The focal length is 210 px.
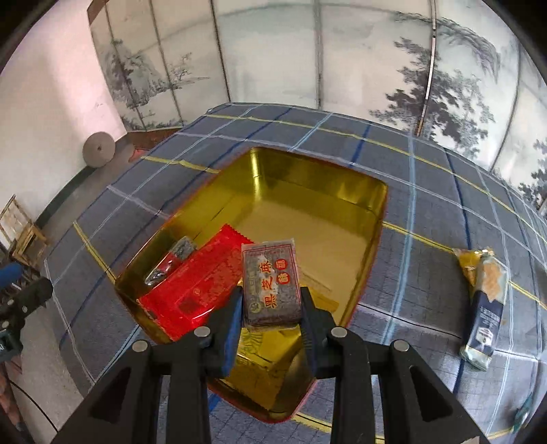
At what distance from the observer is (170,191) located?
0.296 metres

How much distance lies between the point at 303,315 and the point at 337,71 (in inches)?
39.42

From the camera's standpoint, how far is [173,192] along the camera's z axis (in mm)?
293

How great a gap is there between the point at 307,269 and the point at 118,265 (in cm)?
23.1

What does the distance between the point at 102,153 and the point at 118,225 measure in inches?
104.54

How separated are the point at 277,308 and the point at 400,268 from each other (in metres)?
0.155

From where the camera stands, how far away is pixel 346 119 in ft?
1.395

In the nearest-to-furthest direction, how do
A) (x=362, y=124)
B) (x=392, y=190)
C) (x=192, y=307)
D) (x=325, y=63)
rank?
(x=192, y=307), (x=392, y=190), (x=362, y=124), (x=325, y=63)

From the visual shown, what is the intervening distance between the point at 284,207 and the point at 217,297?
0.140 meters

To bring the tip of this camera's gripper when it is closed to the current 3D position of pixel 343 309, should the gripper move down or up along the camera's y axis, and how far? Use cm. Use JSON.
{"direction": "down", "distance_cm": 2.8}

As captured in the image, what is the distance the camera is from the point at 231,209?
0.255 m

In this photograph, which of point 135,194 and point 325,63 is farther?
point 325,63

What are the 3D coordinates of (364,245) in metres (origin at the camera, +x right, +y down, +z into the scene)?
(0.101, 0.010, 0.207)

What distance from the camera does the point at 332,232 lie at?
0.726 feet

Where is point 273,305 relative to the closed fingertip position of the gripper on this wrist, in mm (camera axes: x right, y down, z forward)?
(1, -1, -26)

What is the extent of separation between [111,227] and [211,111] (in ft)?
1.489

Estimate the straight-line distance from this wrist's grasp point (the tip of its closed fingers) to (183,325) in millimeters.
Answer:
70

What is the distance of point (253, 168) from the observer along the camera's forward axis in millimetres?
271

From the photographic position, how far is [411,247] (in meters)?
0.199

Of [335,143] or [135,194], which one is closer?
[135,194]

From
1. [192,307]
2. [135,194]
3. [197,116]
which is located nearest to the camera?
[192,307]

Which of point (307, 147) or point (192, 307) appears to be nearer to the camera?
point (192, 307)

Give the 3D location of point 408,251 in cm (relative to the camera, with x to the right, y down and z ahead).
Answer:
(15.4, 1.7, 19.6)

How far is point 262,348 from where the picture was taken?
12.0 centimetres

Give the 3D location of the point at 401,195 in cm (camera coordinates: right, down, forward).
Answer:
(18.6, -5.7, 25.1)

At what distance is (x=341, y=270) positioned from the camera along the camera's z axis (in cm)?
19.2

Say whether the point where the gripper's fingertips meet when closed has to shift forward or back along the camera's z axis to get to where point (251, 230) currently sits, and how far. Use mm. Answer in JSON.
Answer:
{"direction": "forward", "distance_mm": 103}
